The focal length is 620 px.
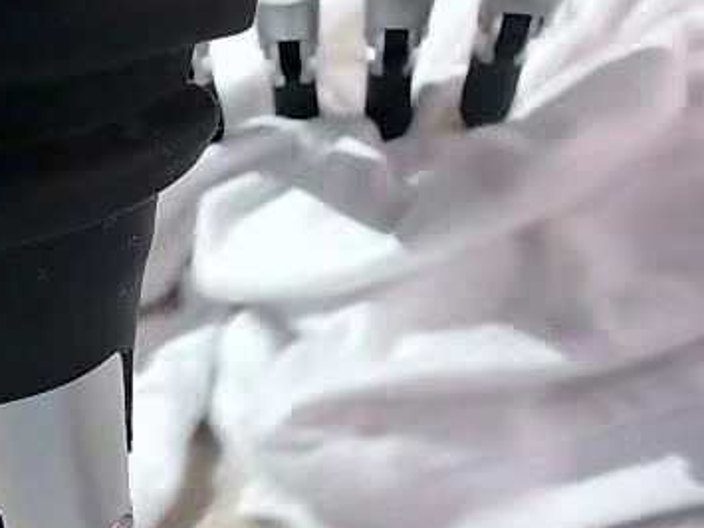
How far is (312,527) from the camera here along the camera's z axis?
111 mm

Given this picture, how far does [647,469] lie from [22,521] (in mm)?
99

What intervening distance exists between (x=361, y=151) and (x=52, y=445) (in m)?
0.117

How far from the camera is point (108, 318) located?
0.060 meters

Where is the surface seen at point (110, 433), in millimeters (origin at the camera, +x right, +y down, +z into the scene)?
(-27, 19, 68)

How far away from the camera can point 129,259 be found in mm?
60

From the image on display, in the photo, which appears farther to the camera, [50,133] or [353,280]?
[353,280]

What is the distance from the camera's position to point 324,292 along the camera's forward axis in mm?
133

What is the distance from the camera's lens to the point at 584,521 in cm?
10.6

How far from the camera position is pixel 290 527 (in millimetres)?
112

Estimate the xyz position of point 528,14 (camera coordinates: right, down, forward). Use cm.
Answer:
(4.3, -6.1, 16.3)

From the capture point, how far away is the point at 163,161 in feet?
0.181

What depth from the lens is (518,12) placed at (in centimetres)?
16.3

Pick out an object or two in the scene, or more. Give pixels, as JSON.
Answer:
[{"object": "crumpled white garment", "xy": [562, 328]}]
